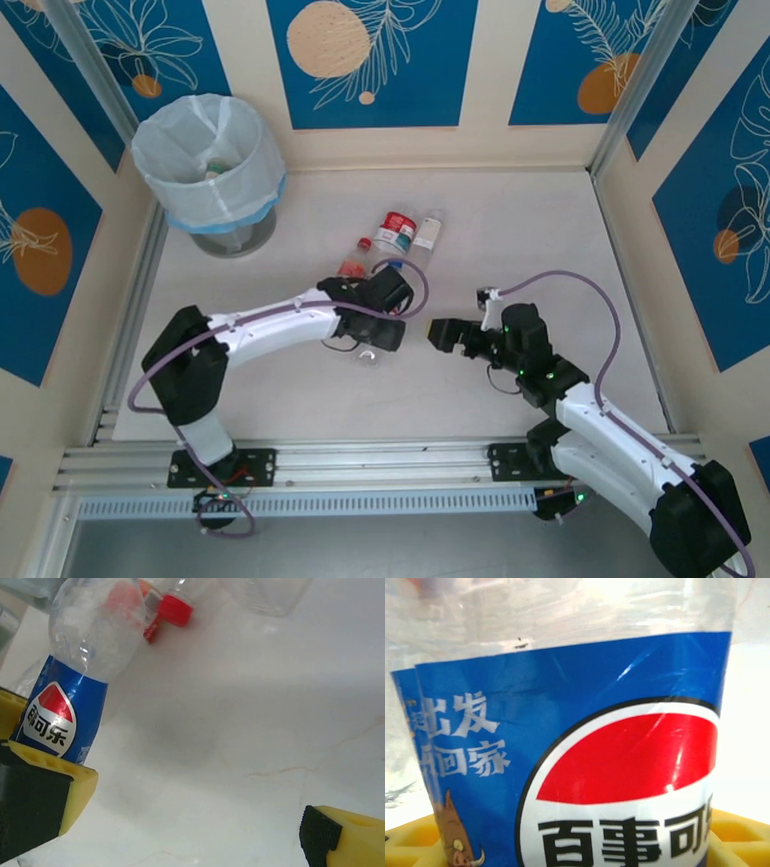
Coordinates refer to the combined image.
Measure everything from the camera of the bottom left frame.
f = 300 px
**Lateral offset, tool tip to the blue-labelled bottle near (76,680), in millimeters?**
Left by 46 mm

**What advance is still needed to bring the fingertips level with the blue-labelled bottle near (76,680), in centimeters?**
9.9 cm

